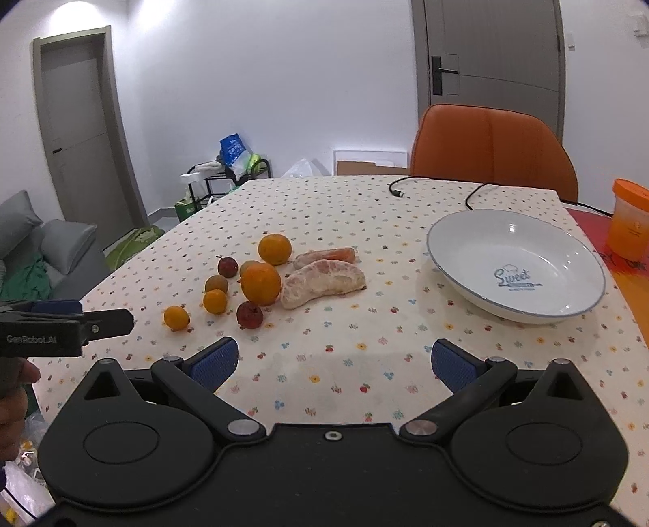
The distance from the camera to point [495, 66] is 120.8 cm.
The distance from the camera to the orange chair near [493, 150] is 67.4 cm.
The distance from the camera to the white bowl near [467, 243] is 33.9 cm.
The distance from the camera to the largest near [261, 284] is 28.0 cm.
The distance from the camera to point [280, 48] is 151.1 cm.
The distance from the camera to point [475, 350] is 22.5 cm.
